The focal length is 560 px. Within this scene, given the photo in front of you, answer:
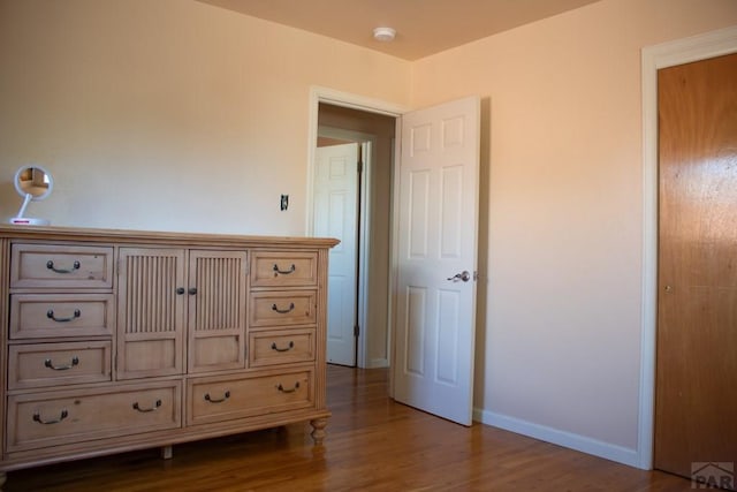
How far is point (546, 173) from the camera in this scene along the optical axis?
10.6 ft

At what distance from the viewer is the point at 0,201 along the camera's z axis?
2584 mm

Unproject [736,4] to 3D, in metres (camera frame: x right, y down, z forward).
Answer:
(1.66, -1.09, 2.52)

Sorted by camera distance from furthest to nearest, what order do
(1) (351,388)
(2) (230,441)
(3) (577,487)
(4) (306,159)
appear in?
(1) (351,388) → (4) (306,159) → (2) (230,441) → (3) (577,487)

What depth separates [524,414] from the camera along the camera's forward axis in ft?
10.7

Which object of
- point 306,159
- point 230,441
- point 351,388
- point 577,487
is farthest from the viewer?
point 351,388

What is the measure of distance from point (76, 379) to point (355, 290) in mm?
2943

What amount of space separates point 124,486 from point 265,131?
201 cm

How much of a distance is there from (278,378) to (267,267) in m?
0.55

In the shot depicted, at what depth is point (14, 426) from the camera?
85.1 inches

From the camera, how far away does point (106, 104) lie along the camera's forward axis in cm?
284

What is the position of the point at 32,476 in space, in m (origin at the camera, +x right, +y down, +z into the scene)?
(-1.47, 1.01, 2.45)

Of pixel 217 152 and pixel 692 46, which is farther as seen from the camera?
pixel 217 152

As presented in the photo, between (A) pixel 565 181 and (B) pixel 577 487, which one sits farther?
(A) pixel 565 181

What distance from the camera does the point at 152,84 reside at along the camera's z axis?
9.73 feet

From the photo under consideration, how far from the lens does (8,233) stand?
2.12 metres

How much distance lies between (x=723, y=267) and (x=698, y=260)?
0.11 meters

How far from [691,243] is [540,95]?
1.19m

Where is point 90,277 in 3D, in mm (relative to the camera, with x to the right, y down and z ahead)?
(-1153, 129, 2318)

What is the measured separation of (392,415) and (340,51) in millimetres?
2375

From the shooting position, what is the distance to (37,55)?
2660 mm

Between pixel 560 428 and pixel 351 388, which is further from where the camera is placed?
pixel 351 388

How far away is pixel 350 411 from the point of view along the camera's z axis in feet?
11.7
